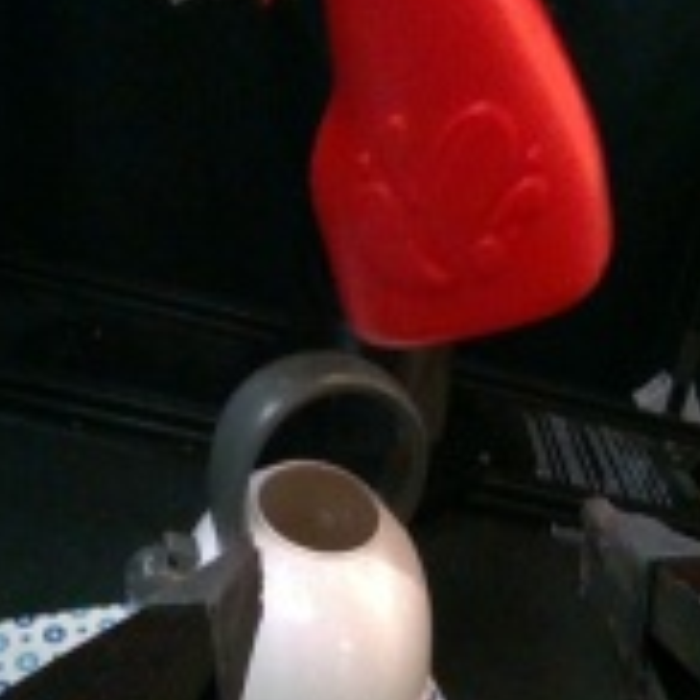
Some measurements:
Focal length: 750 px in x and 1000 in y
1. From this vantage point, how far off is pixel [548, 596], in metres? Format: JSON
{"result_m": 0.478}
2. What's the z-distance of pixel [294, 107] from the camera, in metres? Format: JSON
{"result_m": 0.667}
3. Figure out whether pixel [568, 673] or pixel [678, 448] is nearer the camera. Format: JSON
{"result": "pixel [568, 673]"}
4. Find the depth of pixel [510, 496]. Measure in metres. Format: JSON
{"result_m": 0.560}
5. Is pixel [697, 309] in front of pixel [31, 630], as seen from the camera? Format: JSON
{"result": false}
